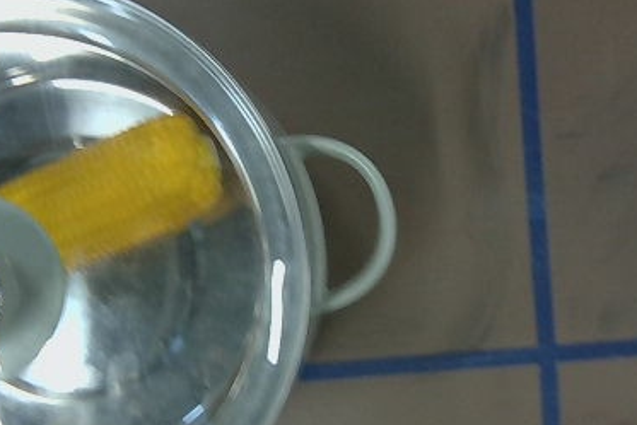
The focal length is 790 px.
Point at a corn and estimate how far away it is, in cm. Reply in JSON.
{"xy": [120, 188], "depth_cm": 34.0}
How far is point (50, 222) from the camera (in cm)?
34.4
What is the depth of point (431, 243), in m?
0.429
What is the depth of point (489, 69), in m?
0.427
